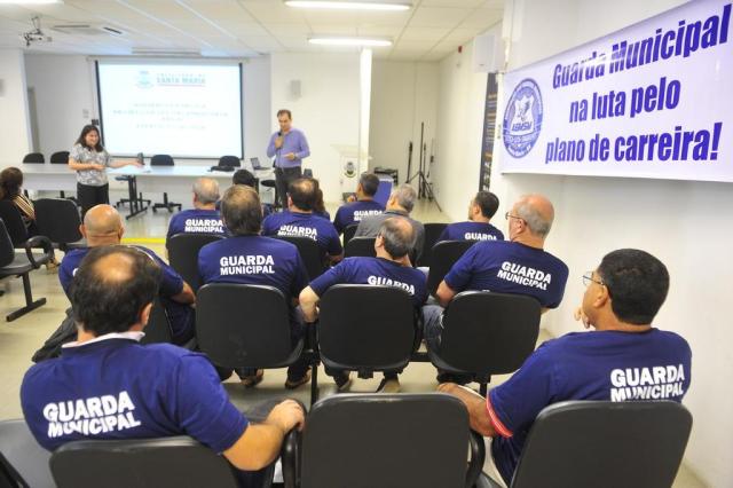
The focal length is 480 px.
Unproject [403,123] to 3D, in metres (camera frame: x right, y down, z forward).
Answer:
(0.82, -2.68, 10.61)

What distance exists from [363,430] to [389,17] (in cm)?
581

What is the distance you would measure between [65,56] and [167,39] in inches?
144

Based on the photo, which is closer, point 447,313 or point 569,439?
point 569,439

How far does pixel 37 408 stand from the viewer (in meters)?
1.06

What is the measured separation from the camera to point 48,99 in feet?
33.6

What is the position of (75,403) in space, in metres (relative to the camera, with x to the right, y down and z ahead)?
(-0.63, 0.35, 1.04)

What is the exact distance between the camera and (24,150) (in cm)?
949

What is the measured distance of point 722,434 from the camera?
196 cm

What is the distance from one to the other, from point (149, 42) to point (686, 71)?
28.4 feet

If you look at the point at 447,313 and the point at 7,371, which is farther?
the point at 7,371

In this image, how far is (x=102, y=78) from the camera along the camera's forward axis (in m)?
9.83

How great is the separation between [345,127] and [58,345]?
7940 mm

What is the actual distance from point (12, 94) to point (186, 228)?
28.8ft

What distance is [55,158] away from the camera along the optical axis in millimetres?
8461

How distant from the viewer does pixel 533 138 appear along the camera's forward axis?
3426 mm

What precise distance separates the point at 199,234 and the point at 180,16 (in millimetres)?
4554

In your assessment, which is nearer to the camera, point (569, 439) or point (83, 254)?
point (569, 439)

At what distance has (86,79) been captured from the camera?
10.1 metres

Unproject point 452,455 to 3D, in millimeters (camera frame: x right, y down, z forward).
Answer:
(216, 528, 1195)

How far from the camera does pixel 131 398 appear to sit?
1.04 metres

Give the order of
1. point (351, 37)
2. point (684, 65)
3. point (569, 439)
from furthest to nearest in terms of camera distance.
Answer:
point (351, 37) → point (684, 65) → point (569, 439)

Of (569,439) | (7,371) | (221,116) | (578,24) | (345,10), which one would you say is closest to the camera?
(569,439)
